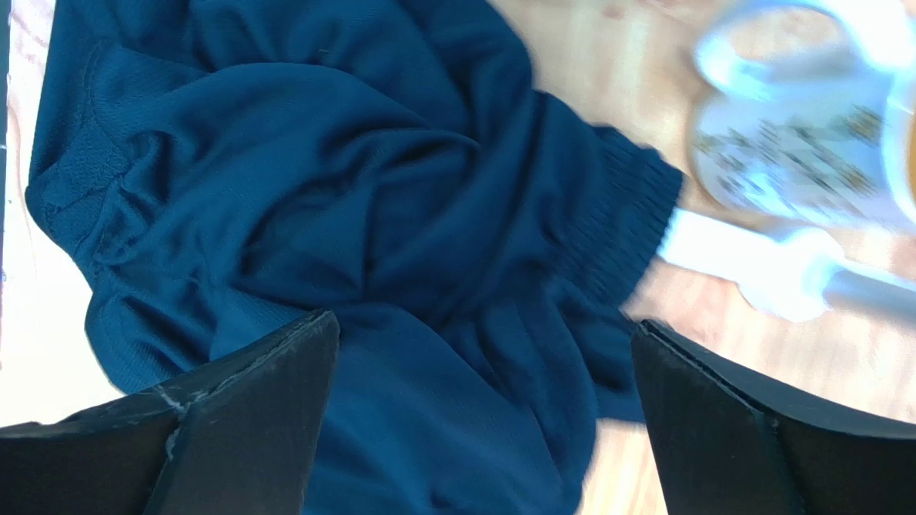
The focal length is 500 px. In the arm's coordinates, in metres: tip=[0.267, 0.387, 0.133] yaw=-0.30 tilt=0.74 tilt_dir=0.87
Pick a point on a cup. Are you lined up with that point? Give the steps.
Cup: at (836, 141)
Spot straight below the gripper: (436, 287)
Offset right in the image ≈ 0.160 m
Offset up in the image ≈ 0.058 m
Image right, in the arm's axes = (cos(yaw), sin(yaw)) = (cos(-0.30), sin(-0.30)) = (0.955, -0.296)
Image up, in the arm's axes = (-sin(yaw), cos(yaw)) = (0.296, 0.955)
Move = offset right · image right + offset up · image up = 0.160 · (0.955, -0.296) + 0.058 · (0.296, 0.955) = (0.170, 0.008) m
New position = tip + move = (0.267, 0.387) + (0.170, 0.008) = (0.437, 0.395) m
Length of the move = √(0.170² + 0.008²) = 0.170 m
Lined up (within 0.02 m)? 0.170 ≥ 0.02, so no
